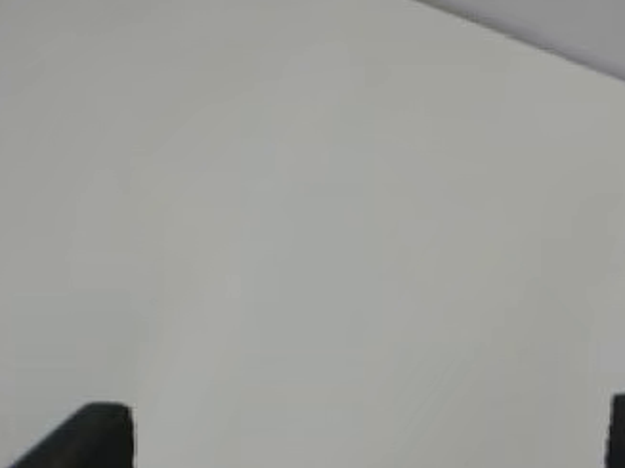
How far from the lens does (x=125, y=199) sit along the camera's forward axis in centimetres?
40.4

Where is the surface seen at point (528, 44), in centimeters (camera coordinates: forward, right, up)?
(46.3, 10.7, 9.4)

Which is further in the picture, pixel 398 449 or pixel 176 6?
pixel 176 6

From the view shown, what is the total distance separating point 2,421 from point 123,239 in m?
0.085

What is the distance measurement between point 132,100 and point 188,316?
10.2 centimetres

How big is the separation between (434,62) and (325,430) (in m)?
0.187

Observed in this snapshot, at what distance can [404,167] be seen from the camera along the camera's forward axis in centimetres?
42.9

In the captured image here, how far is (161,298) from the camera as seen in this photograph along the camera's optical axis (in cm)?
38.9

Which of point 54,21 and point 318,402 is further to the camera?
point 54,21

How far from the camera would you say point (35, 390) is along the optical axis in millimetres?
368

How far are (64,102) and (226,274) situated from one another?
0.338 ft

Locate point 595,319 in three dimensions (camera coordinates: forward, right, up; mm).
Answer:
(413, 127, -39)

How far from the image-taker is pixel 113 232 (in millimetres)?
397

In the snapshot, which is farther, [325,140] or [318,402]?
[325,140]

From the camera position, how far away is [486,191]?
0.429 m

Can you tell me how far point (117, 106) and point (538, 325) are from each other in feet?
0.682

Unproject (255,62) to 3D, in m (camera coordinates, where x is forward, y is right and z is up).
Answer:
(0.438, -0.026, 0.079)

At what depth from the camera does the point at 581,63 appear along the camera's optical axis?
1.518 ft

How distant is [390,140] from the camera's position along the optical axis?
1.419 feet

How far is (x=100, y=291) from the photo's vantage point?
0.387 metres
